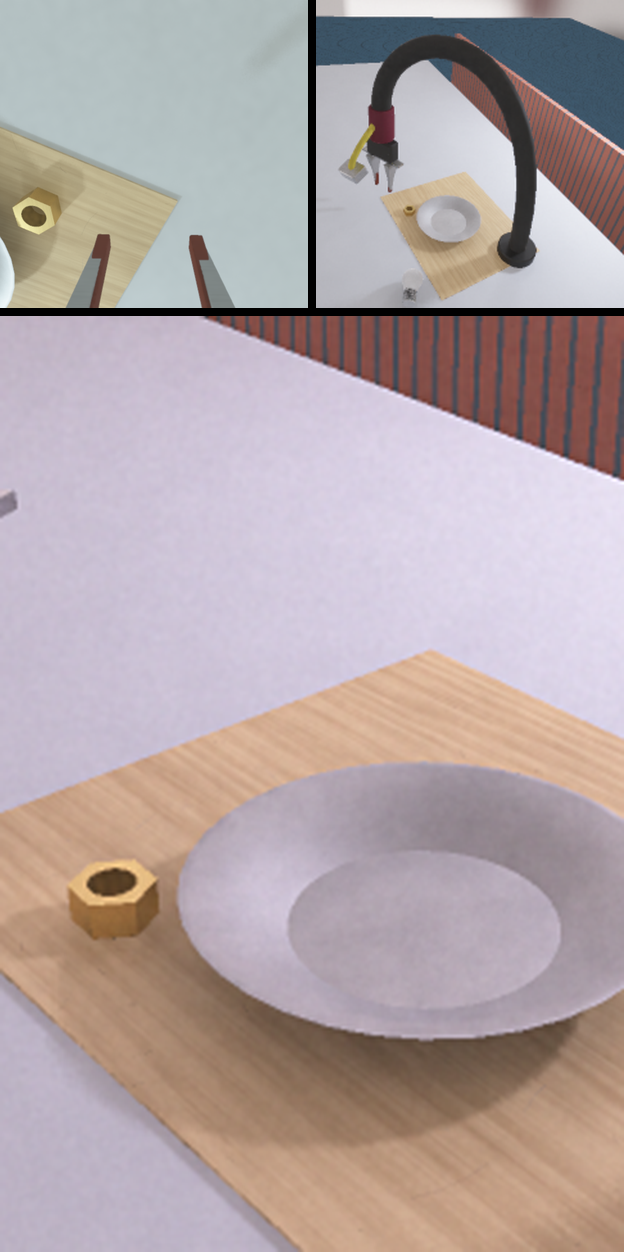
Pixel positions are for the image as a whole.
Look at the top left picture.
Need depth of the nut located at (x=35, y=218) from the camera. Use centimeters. 15.6cm
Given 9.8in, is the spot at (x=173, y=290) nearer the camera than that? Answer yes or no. yes
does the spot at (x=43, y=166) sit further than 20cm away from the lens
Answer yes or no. no
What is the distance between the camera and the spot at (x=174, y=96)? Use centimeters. 13.6cm
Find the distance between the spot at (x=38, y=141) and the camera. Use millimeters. 144mm
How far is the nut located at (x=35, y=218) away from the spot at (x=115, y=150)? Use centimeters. 7.6cm
